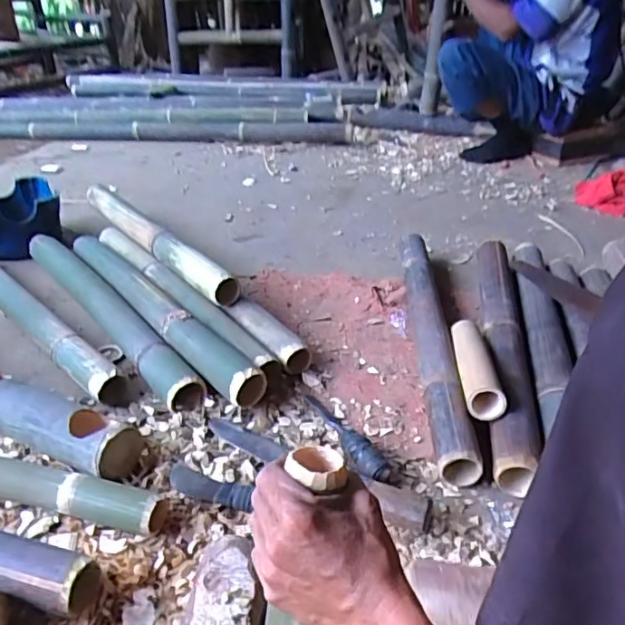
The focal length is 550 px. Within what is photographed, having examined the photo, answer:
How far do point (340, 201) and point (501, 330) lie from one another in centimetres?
71.5

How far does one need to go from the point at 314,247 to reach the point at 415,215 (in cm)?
32.6

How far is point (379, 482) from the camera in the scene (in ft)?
2.087

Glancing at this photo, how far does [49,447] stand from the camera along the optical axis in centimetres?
66.7

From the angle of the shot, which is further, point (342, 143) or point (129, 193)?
point (342, 143)

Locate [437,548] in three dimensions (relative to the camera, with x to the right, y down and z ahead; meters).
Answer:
(0.140, 0.263, 0.610)

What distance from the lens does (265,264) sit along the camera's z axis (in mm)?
1195

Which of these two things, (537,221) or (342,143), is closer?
(537,221)

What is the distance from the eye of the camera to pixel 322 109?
6.531ft

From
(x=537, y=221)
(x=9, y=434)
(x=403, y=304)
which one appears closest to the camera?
(x=9, y=434)

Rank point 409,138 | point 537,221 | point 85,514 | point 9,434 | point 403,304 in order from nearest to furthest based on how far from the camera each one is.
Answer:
1. point 85,514
2. point 9,434
3. point 403,304
4. point 537,221
5. point 409,138

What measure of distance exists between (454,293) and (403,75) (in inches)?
58.95

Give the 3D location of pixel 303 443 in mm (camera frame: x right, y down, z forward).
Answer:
(-11, 174, 729)

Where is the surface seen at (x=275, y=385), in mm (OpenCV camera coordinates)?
(-54, 108, 812)

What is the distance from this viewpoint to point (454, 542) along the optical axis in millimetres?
614

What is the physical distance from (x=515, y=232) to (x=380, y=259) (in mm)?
344

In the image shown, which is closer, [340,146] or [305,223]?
[305,223]

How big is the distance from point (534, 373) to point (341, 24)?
7.273ft

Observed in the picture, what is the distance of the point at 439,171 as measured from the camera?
5.178 feet

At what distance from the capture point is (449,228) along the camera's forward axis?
1319 mm

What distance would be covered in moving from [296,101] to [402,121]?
0.476 metres

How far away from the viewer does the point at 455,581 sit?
1.656ft

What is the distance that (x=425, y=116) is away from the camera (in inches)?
70.90
